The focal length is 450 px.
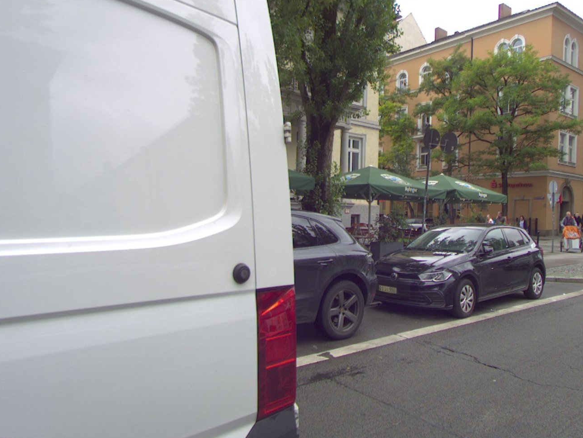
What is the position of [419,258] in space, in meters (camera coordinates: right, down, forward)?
(2.06, 0.61, 7.01)

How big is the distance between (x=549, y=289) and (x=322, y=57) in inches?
377

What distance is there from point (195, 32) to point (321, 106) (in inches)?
17.4

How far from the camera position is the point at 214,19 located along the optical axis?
125 cm

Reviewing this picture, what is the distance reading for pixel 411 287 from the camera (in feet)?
22.0

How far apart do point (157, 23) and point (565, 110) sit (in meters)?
39.6

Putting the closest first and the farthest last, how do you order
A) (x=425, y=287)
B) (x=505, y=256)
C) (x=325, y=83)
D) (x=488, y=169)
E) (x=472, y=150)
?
(x=325, y=83) < (x=425, y=287) < (x=505, y=256) < (x=472, y=150) < (x=488, y=169)

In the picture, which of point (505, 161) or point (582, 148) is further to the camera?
point (582, 148)

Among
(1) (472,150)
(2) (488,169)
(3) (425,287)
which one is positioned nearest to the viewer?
(3) (425,287)

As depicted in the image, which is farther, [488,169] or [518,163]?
[488,169]

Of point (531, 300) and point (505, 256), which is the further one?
point (531, 300)

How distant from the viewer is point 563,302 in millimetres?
7755

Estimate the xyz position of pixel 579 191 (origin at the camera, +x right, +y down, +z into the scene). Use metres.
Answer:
(23.94, -2.23, 35.12)

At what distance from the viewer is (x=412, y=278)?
266 inches

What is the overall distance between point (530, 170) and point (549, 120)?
149 inches

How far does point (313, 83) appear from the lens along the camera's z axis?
4.73ft

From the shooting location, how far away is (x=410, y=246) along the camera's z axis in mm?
8137

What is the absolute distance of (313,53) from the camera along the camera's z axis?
1.42 meters

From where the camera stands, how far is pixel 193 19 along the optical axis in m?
1.20

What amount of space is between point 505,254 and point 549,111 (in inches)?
1205

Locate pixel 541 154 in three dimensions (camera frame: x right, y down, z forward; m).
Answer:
(17.50, -4.37, 29.77)

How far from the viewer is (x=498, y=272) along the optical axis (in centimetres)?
710

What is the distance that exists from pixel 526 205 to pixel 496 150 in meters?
6.04
